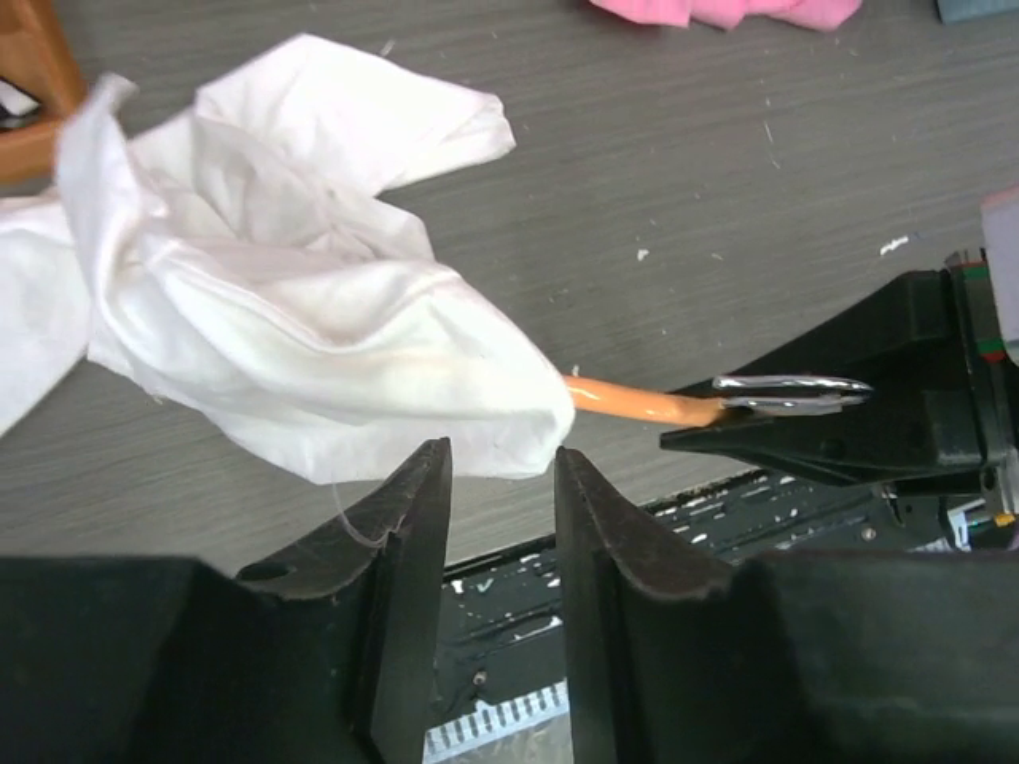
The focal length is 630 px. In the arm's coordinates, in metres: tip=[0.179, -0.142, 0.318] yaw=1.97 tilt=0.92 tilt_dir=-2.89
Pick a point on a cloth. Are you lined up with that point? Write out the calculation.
Cloth: at (271, 298)
Spot straight below the gripper: (459, 435)
Offset right in the picture: about -0.063 m
Offset up in the picture: about 0.044 m
Picture right, in the arm's axes = (cos(yaw), sin(yaw)) = (cos(1.97), sin(1.97)) = (-0.389, 0.921)
Picture up, in the arm's axes = (-sin(yaw), cos(yaw)) = (-0.921, -0.389)
Move = offset right * picture right + offset up * picture up = -0.063 * (-0.389, 0.921) + 0.044 * (-0.921, -0.389) = (-0.016, -0.075) m
Goal = tip + move = (0.179, -0.142) + (-0.016, -0.075) = (0.163, -0.217) m
Length of the move = sqrt((-0.016)^2 + (-0.075)^2) = 0.077 m
Lined up (within 0.02 m)? 0.077 >= 0.02, so no
